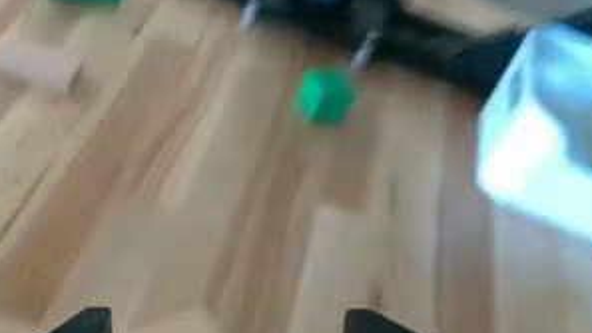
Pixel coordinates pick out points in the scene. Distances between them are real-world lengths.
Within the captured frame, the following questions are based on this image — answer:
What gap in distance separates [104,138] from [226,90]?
116 mm

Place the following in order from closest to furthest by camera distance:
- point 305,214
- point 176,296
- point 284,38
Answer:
point 176,296 → point 305,214 → point 284,38

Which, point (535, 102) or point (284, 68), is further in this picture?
point (284, 68)

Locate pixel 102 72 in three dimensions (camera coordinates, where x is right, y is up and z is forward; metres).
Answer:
(-0.147, 0.071, 0.479)

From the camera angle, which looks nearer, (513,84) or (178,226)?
(178,226)

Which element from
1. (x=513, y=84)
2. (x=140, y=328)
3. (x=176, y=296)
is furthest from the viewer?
(x=513, y=84)

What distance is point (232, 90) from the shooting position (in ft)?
1.69

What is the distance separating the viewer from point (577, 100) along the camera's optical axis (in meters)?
0.61

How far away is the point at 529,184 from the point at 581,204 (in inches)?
1.53

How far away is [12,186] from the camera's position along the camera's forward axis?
14.89 inches

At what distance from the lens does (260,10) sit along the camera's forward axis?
0.59m

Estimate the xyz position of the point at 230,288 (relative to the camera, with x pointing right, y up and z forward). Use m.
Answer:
(-0.040, -0.073, 0.384)

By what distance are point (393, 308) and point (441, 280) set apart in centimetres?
4.9

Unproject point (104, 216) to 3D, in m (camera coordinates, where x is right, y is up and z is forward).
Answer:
(-0.119, -0.030, 0.388)

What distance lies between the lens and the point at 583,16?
1.922ft

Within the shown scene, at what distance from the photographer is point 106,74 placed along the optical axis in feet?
1.57

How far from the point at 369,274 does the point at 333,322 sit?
50mm

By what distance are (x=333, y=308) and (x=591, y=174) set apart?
0.713 feet

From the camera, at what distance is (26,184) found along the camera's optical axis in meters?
0.38

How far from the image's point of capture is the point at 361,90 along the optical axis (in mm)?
575

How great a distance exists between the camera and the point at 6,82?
43.8cm

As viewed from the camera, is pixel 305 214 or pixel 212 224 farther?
pixel 305 214

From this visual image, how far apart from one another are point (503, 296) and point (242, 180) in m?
0.19
